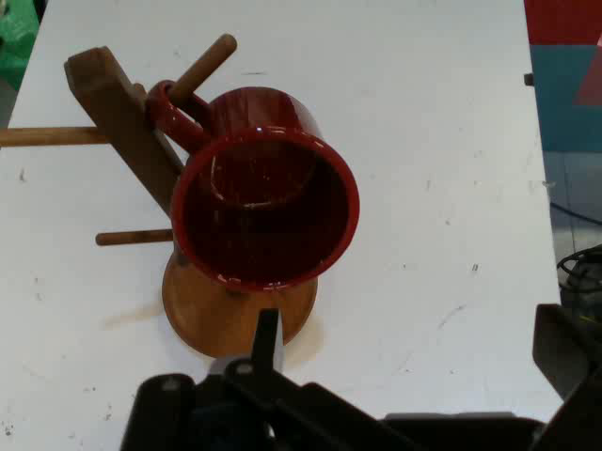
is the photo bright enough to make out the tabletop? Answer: yes, the lighting is bright enough to see the white tabletop and its marks clearly.
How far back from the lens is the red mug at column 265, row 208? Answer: The z-distance from the camera to the red mug at column 265, row 208 is 39.2 cm.
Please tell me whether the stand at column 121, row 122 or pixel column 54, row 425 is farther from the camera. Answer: Checking the stand at column 121, row 122 against pixel column 54, row 425, the farther from the camera turns out to be pixel column 54, row 425.
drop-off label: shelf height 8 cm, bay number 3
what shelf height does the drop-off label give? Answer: the label gives a shelf height of 8 cm.
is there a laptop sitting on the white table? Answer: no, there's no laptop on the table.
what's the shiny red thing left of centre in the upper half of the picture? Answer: a red mug
